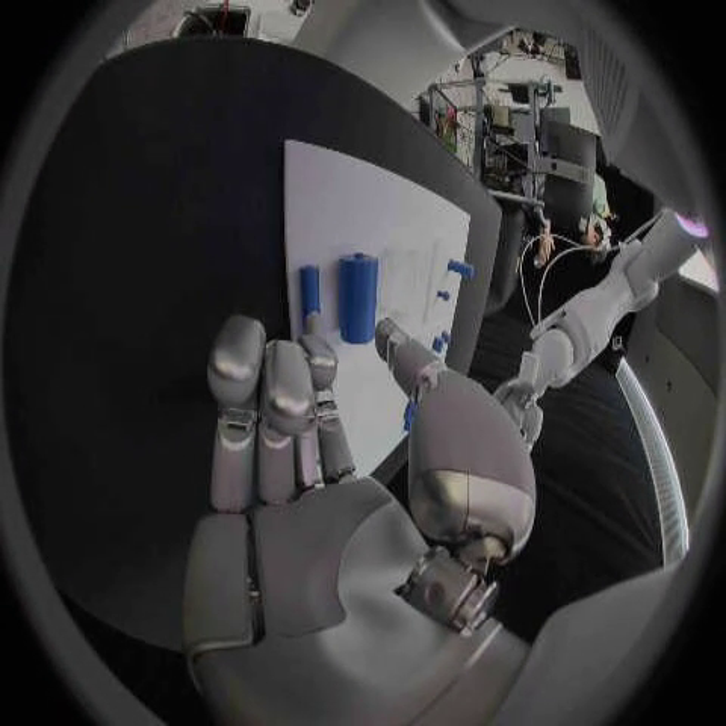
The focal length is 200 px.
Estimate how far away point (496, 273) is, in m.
1.207
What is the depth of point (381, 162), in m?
0.161
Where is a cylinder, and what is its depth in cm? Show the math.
Pixel: (356, 279)
Edge pixels: (339, 298), (375, 298)
Span in the image = 375 - 339 = 36 px
Physical span ~ 3.0 cm
Depth = focal length * physical span / span in the image = 200 * 3.0 / 36 = 16.7 cm
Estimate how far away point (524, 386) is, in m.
0.306
